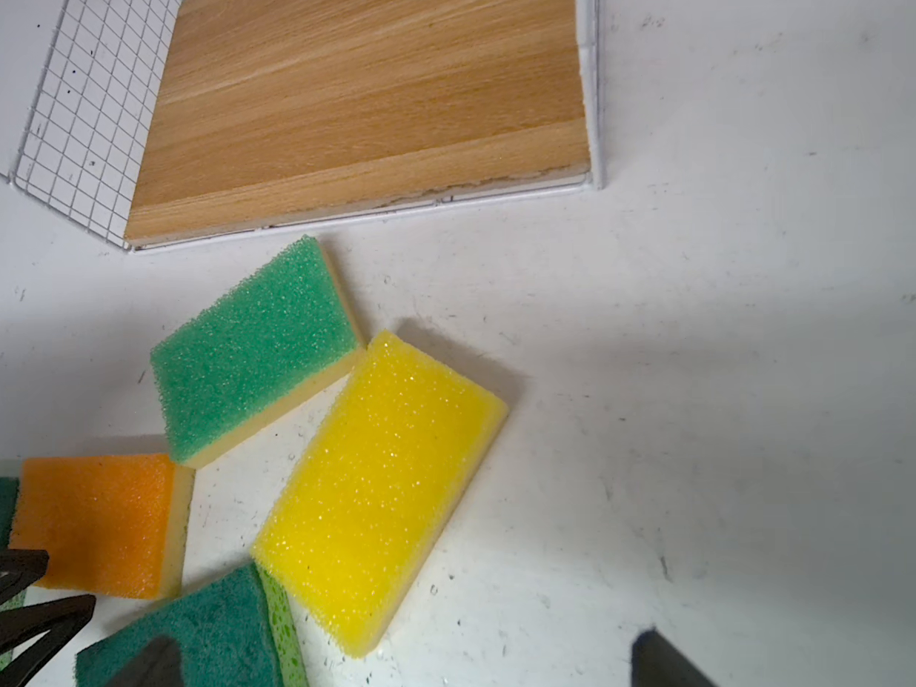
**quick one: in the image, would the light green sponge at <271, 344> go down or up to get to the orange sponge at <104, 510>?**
Down

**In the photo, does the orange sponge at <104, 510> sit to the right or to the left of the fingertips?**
Left

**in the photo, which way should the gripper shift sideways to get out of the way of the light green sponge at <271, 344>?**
Right

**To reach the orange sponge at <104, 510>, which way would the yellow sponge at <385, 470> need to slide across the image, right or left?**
Left

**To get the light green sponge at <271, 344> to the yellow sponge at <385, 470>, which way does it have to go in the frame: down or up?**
Down

